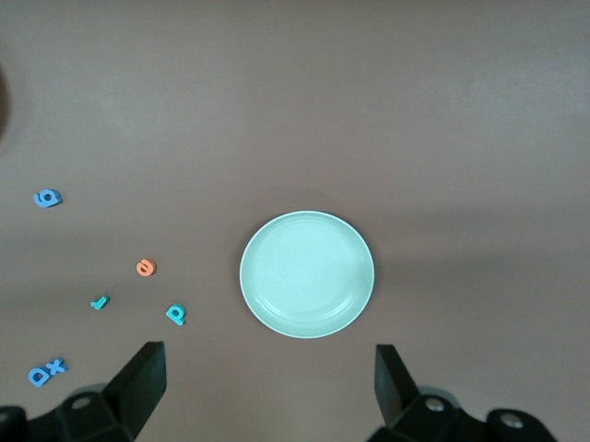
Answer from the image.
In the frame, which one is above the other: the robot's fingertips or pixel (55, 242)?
pixel (55, 242)
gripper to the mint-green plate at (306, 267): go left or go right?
right
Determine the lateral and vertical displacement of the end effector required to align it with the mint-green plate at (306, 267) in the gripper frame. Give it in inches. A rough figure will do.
1 in to the right, 2 in down
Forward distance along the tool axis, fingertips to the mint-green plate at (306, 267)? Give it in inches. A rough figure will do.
15 in
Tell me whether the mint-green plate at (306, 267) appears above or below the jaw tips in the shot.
above
